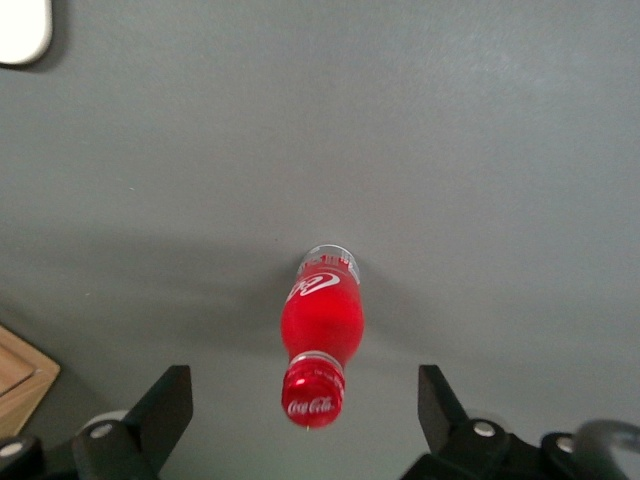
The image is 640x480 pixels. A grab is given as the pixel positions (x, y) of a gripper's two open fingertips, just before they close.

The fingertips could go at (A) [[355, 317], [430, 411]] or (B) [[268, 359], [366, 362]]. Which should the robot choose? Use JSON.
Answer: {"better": "B", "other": "misses"}

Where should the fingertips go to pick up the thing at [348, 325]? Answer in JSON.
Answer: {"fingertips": [[281, 343], [357, 370]]}

